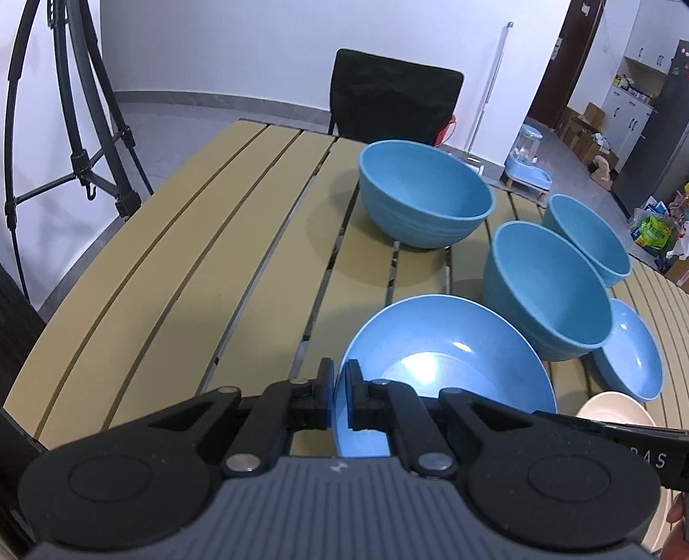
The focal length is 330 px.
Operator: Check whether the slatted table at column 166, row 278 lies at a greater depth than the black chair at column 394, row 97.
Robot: no
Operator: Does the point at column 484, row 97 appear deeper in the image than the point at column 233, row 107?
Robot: no
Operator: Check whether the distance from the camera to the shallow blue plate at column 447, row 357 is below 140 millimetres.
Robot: no
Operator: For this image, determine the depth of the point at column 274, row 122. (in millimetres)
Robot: 1617
